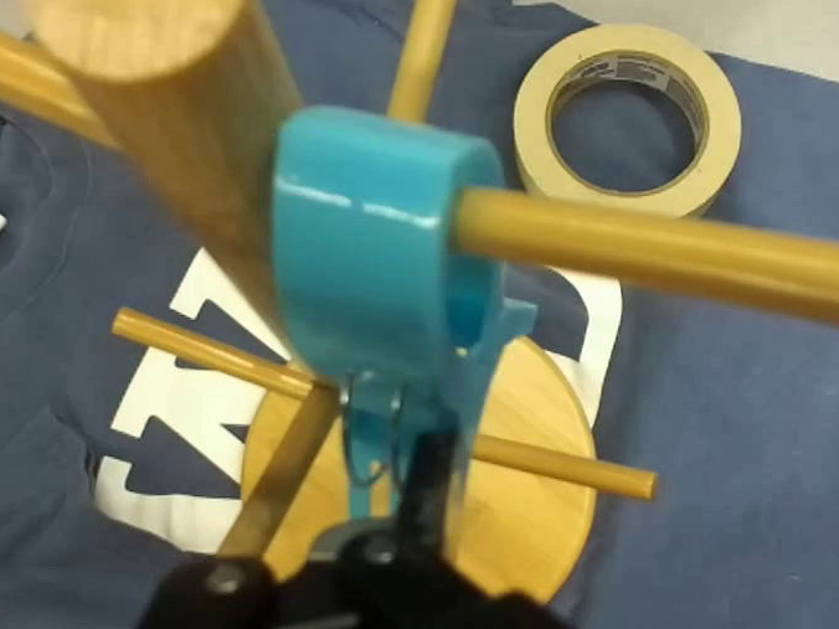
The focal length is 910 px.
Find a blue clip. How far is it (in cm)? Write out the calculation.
Location: (401, 318)
Edges: (284, 325), (500, 273)
Apparent size = √((500 − 284)² + (325 − 273)²) = 222 px
Real size ≈ 3.2 cm
Distance = focal length × real size ÷ apparent size = 910 × 3.2 ÷ 222 = 13.1 cm
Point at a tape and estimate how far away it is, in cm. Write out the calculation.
Location: (644, 55)
Edges: (517, 98), (740, 134)
Apparent size = √((740 − 517)² + (134 − 98)²) = 226 px
Real size ≈ 11.1 cm
Distance = focal length × real size ÷ apparent size = 910 × 11.1 ÷ 226 = 44.7 cm
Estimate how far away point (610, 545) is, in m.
0.406
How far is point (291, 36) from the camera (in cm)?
48.4
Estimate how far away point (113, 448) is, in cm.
41.8
